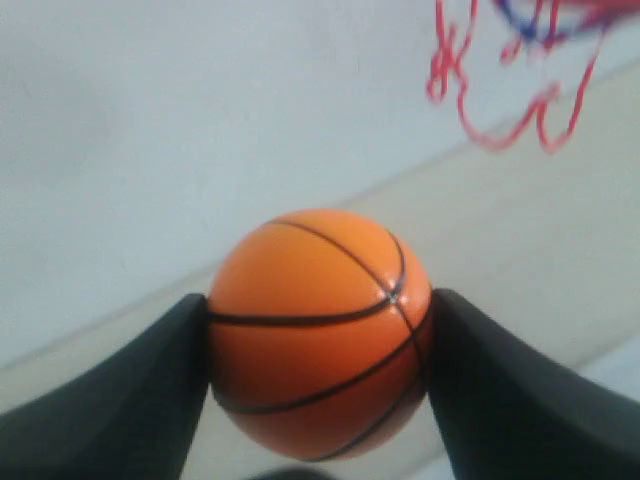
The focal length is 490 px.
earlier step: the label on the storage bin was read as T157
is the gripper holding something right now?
yes, it is

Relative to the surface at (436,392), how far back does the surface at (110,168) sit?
0.138 m

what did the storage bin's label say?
T157

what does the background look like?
it's a blurry, pale background with whitish and beige areas.

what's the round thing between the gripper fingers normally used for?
playing basketball

